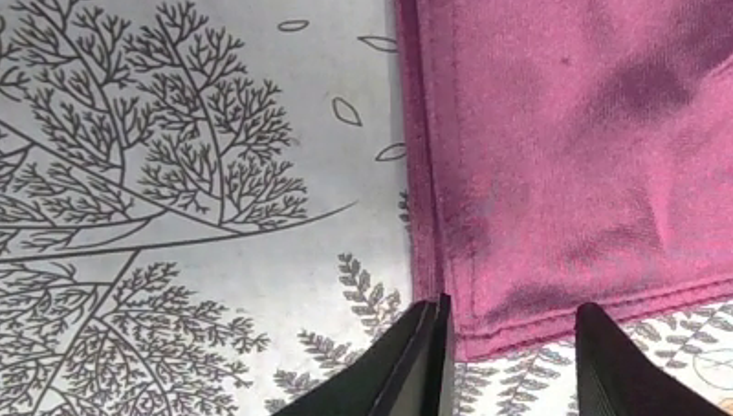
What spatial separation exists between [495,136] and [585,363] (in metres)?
0.05

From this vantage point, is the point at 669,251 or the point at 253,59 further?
the point at 669,251

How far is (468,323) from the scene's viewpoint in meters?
0.17

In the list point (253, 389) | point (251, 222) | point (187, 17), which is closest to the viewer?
point (187, 17)

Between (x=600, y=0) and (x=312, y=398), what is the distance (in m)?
0.09

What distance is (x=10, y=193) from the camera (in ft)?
0.47

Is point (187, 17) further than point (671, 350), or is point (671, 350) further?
point (671, 350)

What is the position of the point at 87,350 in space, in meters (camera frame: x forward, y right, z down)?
(0.164, -0.053, 0.028)

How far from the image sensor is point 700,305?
0.18 m

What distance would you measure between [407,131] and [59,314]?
73 mm

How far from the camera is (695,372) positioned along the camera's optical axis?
20.1 centimetres

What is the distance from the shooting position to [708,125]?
0.16 m

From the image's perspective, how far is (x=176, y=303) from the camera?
0.16 meters

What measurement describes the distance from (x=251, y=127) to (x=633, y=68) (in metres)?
0.07

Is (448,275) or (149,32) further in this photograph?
(448,275)

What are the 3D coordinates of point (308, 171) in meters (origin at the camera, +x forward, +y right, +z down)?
(0.149, -0.010, -0.007)

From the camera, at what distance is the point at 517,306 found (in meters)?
0.17

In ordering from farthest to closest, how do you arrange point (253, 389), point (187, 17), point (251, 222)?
point (253, 389), point (251, 222), point (187, 17)

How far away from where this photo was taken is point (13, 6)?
0.13 m

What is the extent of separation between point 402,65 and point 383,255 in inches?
1.64

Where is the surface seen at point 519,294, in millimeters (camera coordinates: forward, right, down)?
(172, 34, 19)

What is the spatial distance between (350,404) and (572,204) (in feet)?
0.28

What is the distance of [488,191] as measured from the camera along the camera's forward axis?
0.16m
